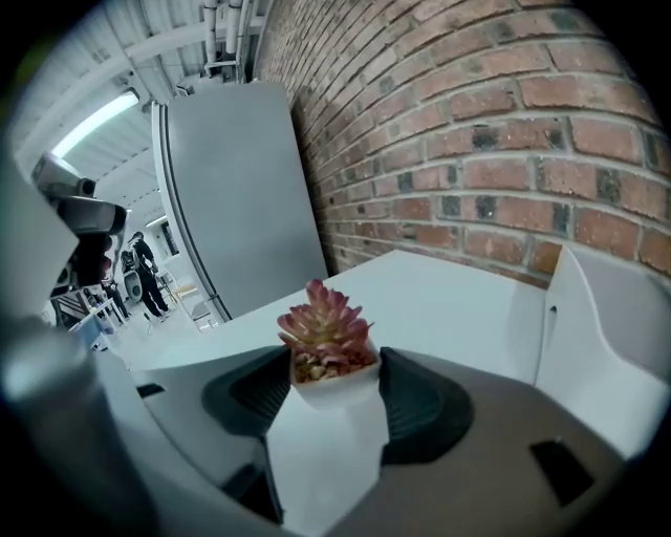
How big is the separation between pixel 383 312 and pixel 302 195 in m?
0.586

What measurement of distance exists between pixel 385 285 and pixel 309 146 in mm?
694

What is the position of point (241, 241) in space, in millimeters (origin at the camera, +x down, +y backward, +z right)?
(-101, -552, -364)

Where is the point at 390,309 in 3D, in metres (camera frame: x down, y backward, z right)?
(0.059, -0.212, 0.076)

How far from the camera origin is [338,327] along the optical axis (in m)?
0.093

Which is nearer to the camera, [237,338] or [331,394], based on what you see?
[331,394]

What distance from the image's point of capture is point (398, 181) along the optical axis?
1.070 ft

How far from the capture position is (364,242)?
0.538 metres

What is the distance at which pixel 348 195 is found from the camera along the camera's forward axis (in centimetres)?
51.3

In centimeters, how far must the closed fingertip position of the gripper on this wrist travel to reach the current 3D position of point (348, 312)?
3.1

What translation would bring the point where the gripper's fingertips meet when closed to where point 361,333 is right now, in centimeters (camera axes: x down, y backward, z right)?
(-1.3, 1.3, 2.2)

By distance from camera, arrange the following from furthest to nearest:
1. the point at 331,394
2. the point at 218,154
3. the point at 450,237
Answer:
the point at 218,154
the point at 450,237
the point at 331,394

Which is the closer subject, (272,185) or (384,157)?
(384,157)

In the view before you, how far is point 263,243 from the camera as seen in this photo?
23.46 inches

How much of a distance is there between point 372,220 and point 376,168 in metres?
0.150

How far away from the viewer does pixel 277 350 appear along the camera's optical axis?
8.3cm

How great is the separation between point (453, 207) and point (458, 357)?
0.255 meters

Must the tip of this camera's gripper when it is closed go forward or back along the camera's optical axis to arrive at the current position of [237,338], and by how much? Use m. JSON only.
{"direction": "forward", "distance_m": 0.108}

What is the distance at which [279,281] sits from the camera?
0.669 meters

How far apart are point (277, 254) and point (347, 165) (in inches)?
16.98

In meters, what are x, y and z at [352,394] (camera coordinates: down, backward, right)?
(0.082, -0.086, 0.011)

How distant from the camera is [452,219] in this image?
255 mm

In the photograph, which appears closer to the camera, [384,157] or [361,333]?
[361,333]

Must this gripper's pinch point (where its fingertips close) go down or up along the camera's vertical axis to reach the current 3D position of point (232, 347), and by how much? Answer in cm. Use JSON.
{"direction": "down", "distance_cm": 6.6}

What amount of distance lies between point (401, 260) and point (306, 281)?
19.23 inches

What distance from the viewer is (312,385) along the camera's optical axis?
7.6cm

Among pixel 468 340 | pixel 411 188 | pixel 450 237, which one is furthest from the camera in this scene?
pixel 411 188
